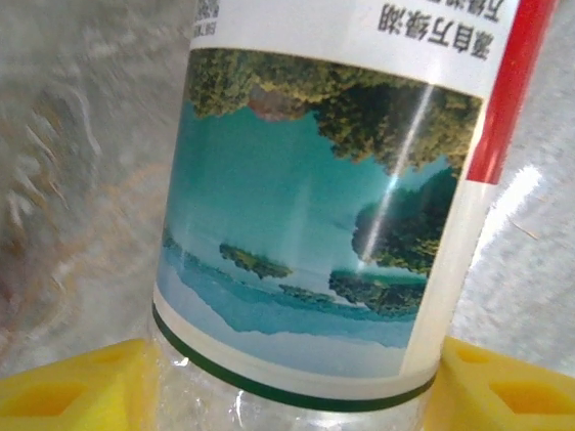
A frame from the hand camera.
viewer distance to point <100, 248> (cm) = 12.0
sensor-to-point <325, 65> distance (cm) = 4.8
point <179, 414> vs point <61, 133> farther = point <61, 133>
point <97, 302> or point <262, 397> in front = point <262, 397>
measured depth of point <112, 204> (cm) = 11.9
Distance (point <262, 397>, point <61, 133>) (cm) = 9.8
